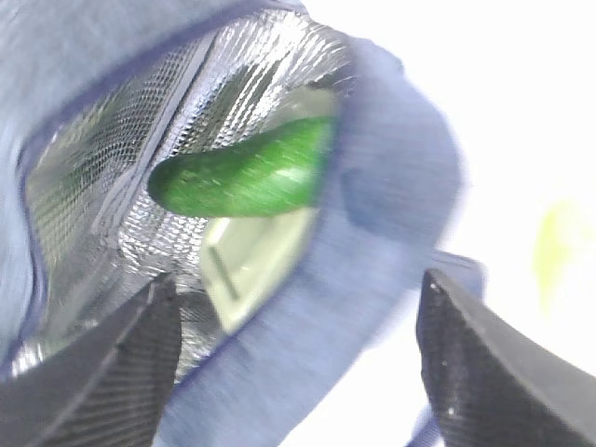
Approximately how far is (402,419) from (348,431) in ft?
0.130

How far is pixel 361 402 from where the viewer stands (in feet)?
0.895

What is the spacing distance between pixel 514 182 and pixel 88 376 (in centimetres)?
21.9

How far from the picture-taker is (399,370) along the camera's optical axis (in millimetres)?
258

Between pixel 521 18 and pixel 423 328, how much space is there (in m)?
0.206

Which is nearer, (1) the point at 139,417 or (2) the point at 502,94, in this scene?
(1) the point at 139,417

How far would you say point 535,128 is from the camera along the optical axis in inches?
9.12

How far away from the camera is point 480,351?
0.273ft

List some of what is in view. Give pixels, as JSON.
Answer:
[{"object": "cucumber", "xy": [244, 174]}, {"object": "lid", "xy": [250, 258]}]

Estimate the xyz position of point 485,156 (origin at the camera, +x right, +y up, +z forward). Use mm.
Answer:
(100, 27, 247)

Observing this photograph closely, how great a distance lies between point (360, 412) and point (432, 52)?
0.220 m

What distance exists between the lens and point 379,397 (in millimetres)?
265

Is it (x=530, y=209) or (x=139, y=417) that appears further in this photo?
(x=530, y=209)

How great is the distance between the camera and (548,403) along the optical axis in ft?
0.212

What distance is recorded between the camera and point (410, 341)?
10.10 inches

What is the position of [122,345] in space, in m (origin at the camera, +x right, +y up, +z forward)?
(-0.033, -0.025, 0.084)

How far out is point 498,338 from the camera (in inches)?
3.35
